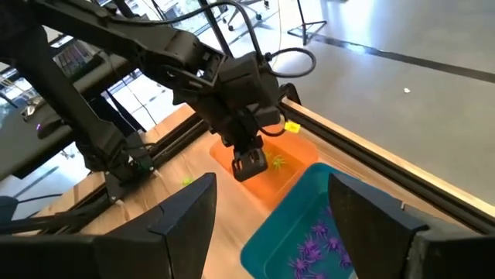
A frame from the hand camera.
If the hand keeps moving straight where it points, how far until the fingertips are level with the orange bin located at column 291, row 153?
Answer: Approx. 35.9 centimeters.
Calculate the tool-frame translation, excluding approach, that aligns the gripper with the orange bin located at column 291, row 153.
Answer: Right 6.5 centimeters, down 14.6 centimeters.
